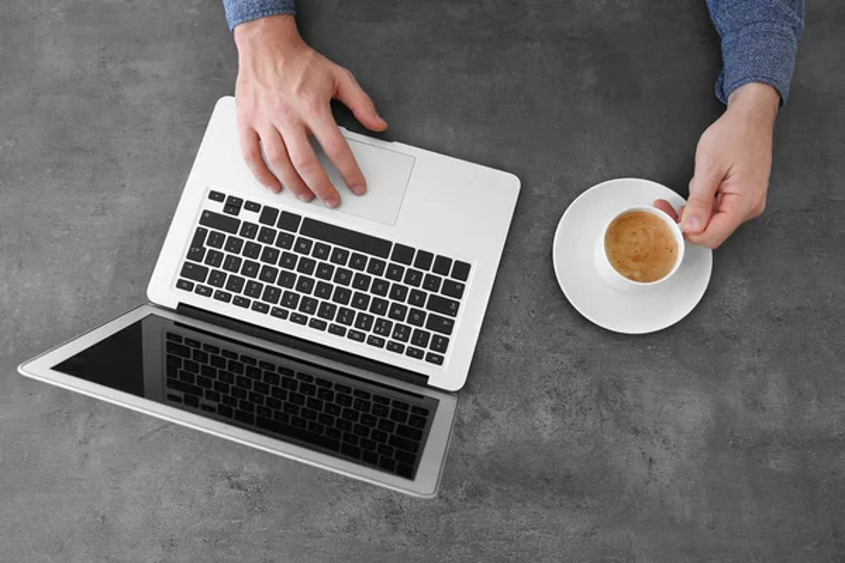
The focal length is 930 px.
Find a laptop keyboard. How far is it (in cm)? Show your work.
Position in the image: (326, 277)
Edges: (193, 241), (455, 314)
Span in the image = √((455 - 193)² + (314 - 241)²) = 272 px
True span ≈ 26.1 cm
Depth = focal length · true span / span in the image = 930 · 26.1 / 272 = 89.2 cm
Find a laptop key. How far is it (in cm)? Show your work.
Position in the image: (345, 238)
Edges: (303, 225), (389, 251)
Span in the image = √((389 - 303)² + (251 - 225)²) = 90 px
True span ≈ 8.7 cm
Depth = focal length · true span / span in the image = 930 · 8.7 / 90 = 89.9 cm
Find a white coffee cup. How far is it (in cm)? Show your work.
Position in the image: (621, 279)
Edges: (602, 277), (678, 225)
Span in the image = √((678 - 602)² + (277 - 225)²) = 92 px
True span ≈ 8.6 cm
Depth = focal length · true span / span in the image = 930 · 8.6 / 92 = 86.9 cm
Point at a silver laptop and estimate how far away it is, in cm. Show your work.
Position in the image: (311, 313)
Edges: (20, 372), (497, 262)
Span in the image = √((497 - 20)² + (372 - 262)²) = 490 px
True span ≈ 46.7 cm
Depth = focal length · true span / span in the image = 930 · 46.7 / 490 = 88.6 cm
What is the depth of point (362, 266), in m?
0.889
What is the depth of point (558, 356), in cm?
90.0
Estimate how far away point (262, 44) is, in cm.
91.6
